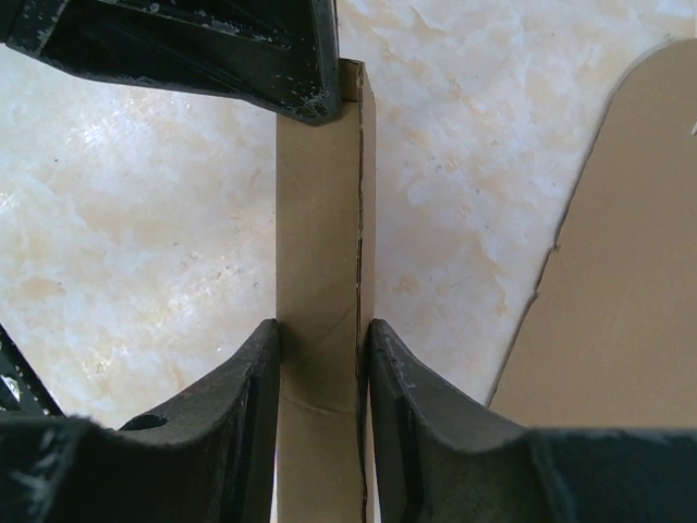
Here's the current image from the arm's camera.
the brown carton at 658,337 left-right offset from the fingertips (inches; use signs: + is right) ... 8
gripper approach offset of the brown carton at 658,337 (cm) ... 8
